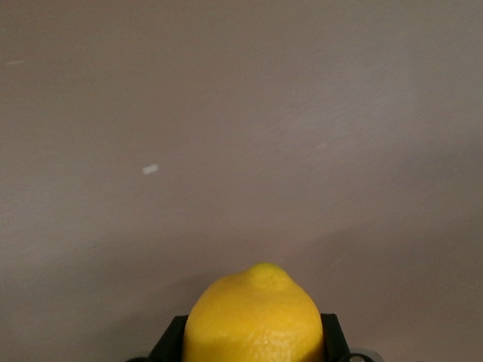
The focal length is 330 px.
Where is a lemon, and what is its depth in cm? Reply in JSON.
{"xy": [253, 360], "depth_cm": 11.7}
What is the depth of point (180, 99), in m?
0.22
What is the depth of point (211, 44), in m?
0.22
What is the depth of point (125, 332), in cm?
22.8
